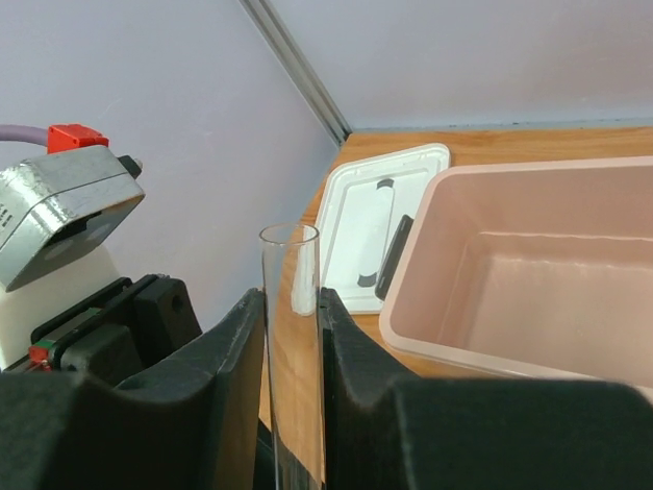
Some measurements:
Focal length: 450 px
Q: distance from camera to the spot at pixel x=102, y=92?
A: Roughly 57 centimeters from the viewpoint.
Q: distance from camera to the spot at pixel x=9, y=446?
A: Roughly 3 centimeters from the viewpoint.
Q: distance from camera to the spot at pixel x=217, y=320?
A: Roughly 76 centimeters from the viewpoint.
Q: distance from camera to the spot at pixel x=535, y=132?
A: Roughly 66 centimeters from the viewpoint.
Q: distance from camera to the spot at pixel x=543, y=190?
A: Roughly 45 centimeters from the viewpoint.
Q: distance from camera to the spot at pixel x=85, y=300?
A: Roughly 17 centimeters from the viewpoint.
